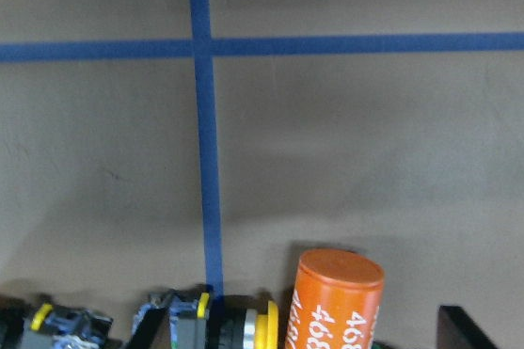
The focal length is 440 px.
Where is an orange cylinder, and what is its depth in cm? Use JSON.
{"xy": [338, 292], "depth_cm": 21.6}
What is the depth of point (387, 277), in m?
0.260
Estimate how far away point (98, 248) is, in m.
0.248
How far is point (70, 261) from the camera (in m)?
0.248
